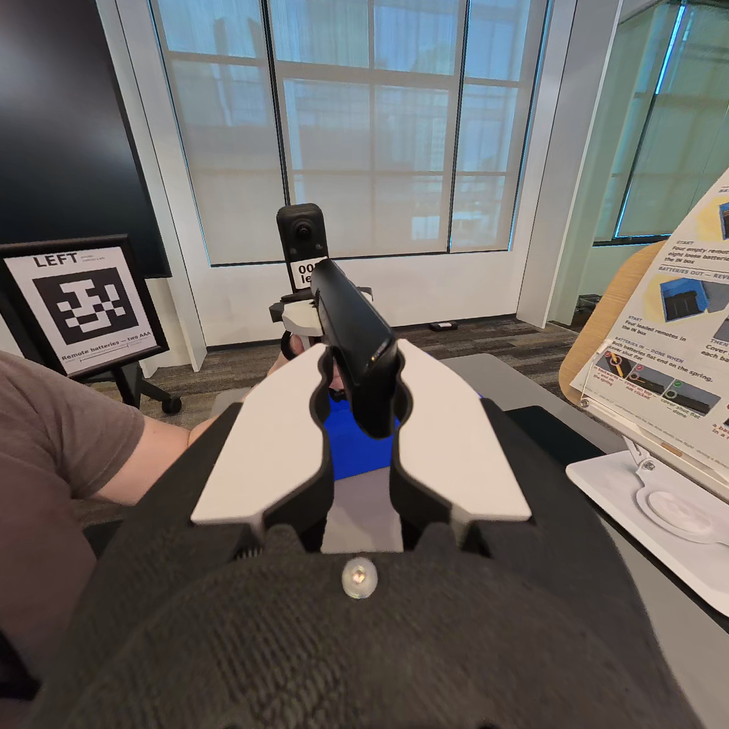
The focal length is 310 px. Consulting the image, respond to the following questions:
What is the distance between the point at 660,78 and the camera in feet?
9.75

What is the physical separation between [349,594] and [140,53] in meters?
3.18

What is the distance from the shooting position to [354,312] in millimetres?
140

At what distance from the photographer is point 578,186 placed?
270.0 cm

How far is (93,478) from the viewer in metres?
0.33

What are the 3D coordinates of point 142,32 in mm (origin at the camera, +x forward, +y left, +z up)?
(1954, 1416, 2122)

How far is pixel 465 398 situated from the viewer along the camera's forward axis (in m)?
0.10

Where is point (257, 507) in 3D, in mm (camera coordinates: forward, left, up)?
(65, 23, -30)

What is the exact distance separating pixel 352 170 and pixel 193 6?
1.38 m

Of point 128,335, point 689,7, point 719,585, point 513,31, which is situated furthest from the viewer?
point 689,7

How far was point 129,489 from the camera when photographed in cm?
36.3

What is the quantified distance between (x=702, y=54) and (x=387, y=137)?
3.32 m

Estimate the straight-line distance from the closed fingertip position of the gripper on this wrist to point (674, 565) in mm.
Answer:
484

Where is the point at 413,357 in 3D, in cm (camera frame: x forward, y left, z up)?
(11.6, -1.9, 0.3)

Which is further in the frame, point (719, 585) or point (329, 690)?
point (719, 585)

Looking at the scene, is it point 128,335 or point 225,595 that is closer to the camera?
point 225,595

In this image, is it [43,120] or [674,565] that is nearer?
[674,565]

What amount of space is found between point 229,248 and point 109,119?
1641 millimetres

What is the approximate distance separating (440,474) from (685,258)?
1.606 feet

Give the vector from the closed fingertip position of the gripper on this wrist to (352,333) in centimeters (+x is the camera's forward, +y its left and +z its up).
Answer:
(-1.7, 0.4, 0.6)

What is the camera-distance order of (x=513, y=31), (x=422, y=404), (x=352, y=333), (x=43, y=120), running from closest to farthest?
(x=422, y=404), (x=352, y=333), (x=43, y=120), (x=513, y=31)

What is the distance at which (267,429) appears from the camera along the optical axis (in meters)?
0.09

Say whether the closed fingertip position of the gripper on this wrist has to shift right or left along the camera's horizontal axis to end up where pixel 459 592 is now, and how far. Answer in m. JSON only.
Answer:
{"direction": "right", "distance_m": 0.016}

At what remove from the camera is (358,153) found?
260.6 cm

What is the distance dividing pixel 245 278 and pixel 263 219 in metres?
0.52

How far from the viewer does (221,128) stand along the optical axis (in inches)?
90.58

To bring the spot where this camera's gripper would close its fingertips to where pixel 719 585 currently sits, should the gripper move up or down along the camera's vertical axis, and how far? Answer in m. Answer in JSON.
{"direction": "down", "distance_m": 0.250}
